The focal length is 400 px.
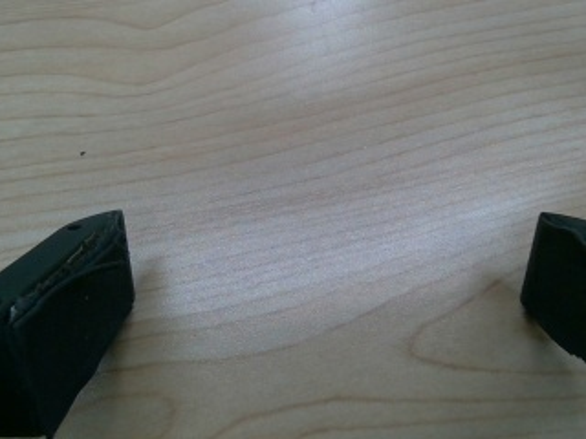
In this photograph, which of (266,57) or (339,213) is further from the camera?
(266,57)

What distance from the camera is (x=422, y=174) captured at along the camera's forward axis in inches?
4.37

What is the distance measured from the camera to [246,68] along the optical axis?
12.6 centimetres

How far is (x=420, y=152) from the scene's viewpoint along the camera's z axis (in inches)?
4.48

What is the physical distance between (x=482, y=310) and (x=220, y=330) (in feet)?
0.206

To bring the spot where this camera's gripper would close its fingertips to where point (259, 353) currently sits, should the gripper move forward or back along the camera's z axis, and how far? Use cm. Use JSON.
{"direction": "back", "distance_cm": 2.0}

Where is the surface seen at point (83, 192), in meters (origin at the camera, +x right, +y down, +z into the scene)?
(-0.058, -0.007, 0.108)

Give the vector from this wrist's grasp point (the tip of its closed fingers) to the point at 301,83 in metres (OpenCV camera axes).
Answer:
(-0.005, -0.045, 0.012)

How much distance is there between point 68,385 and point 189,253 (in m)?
0.042

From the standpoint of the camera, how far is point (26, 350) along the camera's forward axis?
2.22 inches

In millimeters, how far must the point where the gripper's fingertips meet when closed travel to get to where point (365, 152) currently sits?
25

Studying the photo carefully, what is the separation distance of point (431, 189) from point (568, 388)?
0.182 feet

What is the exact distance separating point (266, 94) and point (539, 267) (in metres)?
0.086

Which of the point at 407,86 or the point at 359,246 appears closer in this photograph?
the point at 359,246

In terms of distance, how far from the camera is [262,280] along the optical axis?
0.323ft

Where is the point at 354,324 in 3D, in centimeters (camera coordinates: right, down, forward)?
(1.4, 2.5, 9.4)

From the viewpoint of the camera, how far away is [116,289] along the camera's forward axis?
0.079 meters

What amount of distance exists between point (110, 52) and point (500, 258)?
13.3 centimetres

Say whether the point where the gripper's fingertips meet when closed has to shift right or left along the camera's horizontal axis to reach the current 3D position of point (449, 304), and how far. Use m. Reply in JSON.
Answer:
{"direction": "right", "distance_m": 0.030}

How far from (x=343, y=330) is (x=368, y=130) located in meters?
0.058

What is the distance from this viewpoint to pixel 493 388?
8.9 centimetres

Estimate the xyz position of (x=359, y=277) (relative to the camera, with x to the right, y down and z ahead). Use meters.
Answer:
(0.017, 0.014, 0.099)

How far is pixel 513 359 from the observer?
91mm

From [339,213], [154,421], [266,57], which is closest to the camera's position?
[154,421]

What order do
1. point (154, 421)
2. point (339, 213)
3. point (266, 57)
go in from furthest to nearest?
1. point (266, 57)
2. point (339, 213)
3. point (154, 421)

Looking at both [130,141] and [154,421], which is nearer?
[154,421]

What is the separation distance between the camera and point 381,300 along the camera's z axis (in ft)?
0.317
